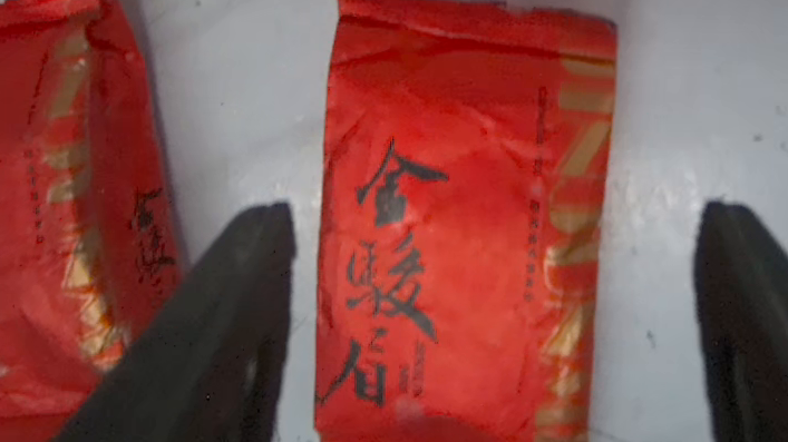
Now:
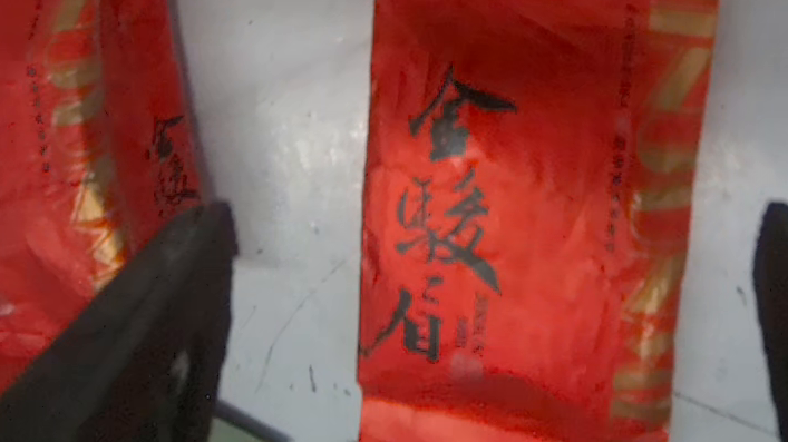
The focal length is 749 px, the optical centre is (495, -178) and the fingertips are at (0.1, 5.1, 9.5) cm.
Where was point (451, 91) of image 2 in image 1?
[392, 164]
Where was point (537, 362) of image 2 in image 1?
[470, 403]
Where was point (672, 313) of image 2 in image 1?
[586, 355]
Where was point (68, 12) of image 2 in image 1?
[62, 100]
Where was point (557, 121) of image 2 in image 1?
[482, 188]
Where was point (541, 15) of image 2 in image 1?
[467, 96]
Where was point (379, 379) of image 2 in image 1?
[334, 425]
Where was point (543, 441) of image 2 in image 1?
out of view
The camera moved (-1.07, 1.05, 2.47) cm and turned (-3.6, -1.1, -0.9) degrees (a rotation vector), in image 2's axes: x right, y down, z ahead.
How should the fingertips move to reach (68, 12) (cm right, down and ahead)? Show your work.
In image 1: (62, 100)
Lens distortion: small, but non-square pixels can throw off triangulation
Depth by eye ≈ 13.4 cm
Right of the camera ≈ -7.6 cm
Down from the camera ≈ 3.2 cm
Offset = (right, down, depth) − fingertips = (-7.6, 3.2, 13.4) − (0.1, 5.1, 9.5) = (-7.7, -1.9, 3.9) cm
If I closed now, would that point be between the fingertips? no
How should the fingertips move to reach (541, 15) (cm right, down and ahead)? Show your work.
In image 1: (467, 96)
Lens distortion: small
Without the rotation = (467, 96) rotated by (3.6, 1.1, 0.9) degrees = (478, 43)
Shift in x = 478 − 541 = -63 px
Pixels from centre = 478 − 495 = -17 px
Depth = (focal length × move right − pixels from centre × move ahead) ÷ shift = (749 × (-1.07) − (-17) × 2.47) ÷ (-63) = (-801.43 − (-41.99)) ÷ (-63) = -759.44 ÷ (-63) = 12.1 cm
Right of the camera ≈ 0.7 cm
Down from the camera ≈ 2.9 cm
Offset = (right, down, depth) − fingertips = (0.7, 2.9, 12.1) − (0.1, 5.1, 9.5) = (0.6, -2.2, 2.6) cm
If I closed now, would that point be between the fingertips? no
